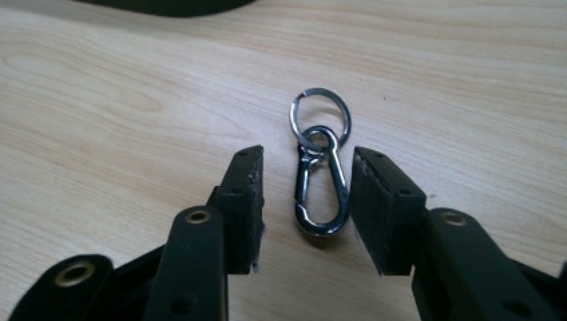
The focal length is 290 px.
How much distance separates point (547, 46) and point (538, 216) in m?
0.09

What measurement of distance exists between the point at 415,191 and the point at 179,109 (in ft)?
0.39

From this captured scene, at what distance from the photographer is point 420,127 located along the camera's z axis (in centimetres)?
13.6

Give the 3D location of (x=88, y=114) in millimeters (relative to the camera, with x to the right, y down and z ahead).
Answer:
(-99, -23, 148)

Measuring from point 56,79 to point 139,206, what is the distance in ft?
0.30

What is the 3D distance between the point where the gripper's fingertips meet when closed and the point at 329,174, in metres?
0.02

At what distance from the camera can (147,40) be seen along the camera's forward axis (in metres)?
0.16

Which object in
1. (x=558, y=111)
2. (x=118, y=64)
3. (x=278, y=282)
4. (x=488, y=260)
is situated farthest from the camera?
(x=118, y=64)

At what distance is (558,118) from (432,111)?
0.186 ft

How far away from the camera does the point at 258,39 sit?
6.30 inches

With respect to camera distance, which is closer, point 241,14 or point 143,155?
point 143,155

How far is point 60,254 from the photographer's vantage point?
0.12 meters

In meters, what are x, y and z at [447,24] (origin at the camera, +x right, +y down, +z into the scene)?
(0.090, -0.074, 0.158)

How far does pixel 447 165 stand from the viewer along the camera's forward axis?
128mm

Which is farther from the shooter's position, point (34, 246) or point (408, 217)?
point (34, 246)

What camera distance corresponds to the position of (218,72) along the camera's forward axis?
0.502ft

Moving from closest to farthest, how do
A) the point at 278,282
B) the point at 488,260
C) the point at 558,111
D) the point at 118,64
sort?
1. the point at 488,260
2. the point at 278,282
3. the point at 558,111
4. the point at 118,64

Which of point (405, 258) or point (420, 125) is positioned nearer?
point (405, 258)

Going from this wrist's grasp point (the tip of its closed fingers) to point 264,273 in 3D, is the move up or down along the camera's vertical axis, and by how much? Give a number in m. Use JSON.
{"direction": "down", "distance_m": 0.039}

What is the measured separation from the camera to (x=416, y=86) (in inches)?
5.67

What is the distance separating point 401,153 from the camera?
13.1 centimetres

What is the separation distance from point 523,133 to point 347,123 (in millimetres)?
81

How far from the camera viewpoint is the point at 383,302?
0.11 meters

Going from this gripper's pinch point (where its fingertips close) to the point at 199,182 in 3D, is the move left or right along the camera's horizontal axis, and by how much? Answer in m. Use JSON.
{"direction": "left", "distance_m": 0.046}

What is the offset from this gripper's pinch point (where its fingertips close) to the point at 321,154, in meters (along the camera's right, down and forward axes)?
(0.009, -0.009, 0.019)

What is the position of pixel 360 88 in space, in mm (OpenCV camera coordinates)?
(39, -36, 145)

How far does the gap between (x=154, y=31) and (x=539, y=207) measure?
20.8 centimetres
